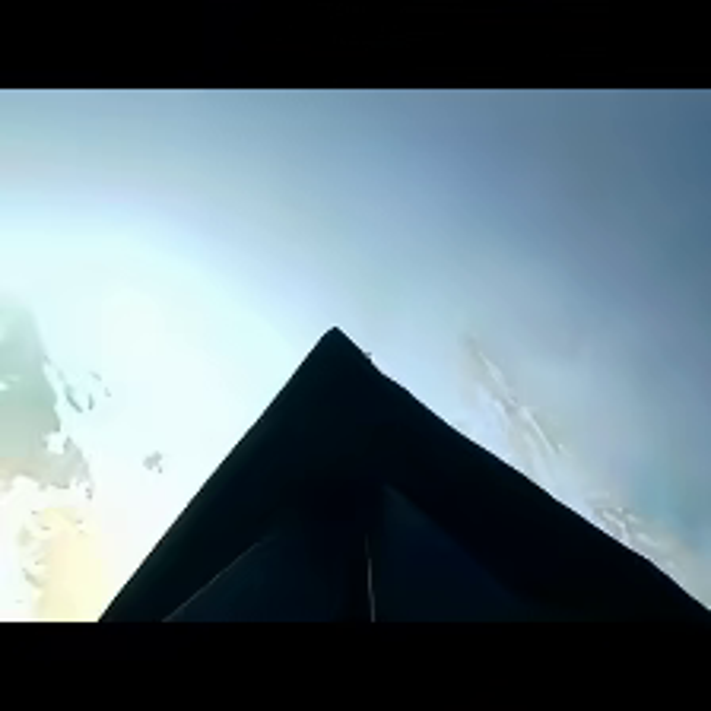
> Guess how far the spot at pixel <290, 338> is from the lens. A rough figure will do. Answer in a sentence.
The camera is separated from the spot at pixel <290, 338> by 263 millimetres.
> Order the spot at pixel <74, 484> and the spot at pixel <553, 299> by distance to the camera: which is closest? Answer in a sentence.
Between the spot at pixel <74, 484> and the spot at pixel <553, 299>, the one more in the foreground is the spot at pixel <74, 484>.
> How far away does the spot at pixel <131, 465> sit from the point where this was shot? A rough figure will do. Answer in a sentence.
The camera is separated from the spot at pixel <131, 465> by 236 millimetres.
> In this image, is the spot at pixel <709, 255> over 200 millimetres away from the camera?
yes
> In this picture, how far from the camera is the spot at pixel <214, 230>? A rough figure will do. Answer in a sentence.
The image puts the spot at pixel <214, 230> at a depth of 266 millimetres.
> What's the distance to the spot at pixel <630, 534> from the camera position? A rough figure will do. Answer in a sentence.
The scene depth at the spot at pixel <630, 534> is 281 millimetres.
